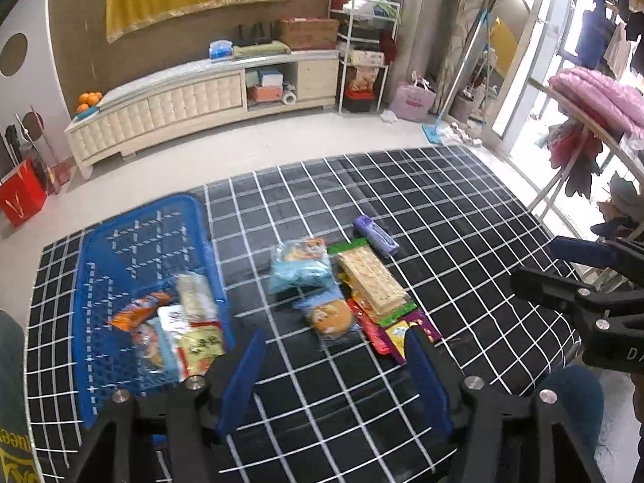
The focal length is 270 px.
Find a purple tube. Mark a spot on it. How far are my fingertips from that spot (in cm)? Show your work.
Where the fingertips would meet: at (332, 328), depth ≈ 13.1 cm
Purple tube: at (364, 225), depth ≈ 42.6 cm
Forward = object depth - fingertip depth = 42.6 - 13.1 = 29.5 cm
Right of the fingertips ≈ 5.0 cm
Down from the fingertips ≈ -8.6 cm
Distance = √(forward² + right² + down²) = √(29.5² + 5.0² + (-8.6)²) = 31.1 cm
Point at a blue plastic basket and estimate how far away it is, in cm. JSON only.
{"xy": [135, 255], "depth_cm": 37.1}
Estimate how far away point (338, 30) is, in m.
1.236
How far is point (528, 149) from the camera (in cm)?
156.3
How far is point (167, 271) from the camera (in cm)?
36.5
